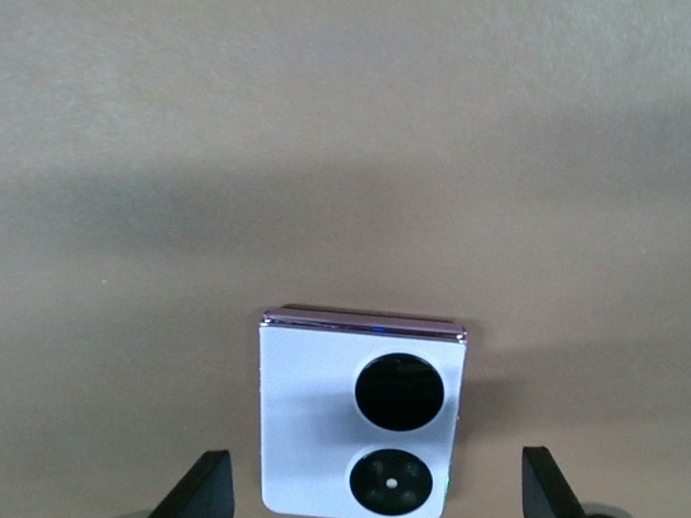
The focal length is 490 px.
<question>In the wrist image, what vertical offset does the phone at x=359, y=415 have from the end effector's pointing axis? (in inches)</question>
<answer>Target offset 0.4 inches up.</answer>
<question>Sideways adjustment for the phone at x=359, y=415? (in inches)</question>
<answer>0.3 inches left.</answer>
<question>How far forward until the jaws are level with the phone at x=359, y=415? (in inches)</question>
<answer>Roughly 0.5 inches.</answer>
